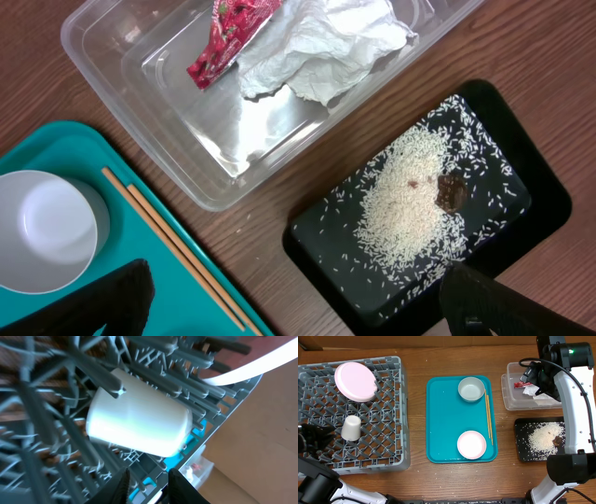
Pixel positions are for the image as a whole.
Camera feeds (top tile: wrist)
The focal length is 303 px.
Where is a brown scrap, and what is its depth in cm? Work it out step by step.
Position in the image: (451, 191)
Edges: (450, 213), (454, 173)
Apparent size = sqrt((454 - 450)^2 + (213 - 173)^2) = 40 px
Actual size: about 4.6 cm
Depth = focal length * actual size / apparent size = 303 * 4.6 / 40 = 34.8 cm
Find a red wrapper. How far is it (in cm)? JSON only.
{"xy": [228, 37], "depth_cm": 28.8}
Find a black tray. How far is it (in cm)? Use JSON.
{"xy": [522, 149], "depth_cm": 32.7}
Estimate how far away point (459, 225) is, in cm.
35.5
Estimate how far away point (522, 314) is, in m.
0.062
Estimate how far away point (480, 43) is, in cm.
34.0
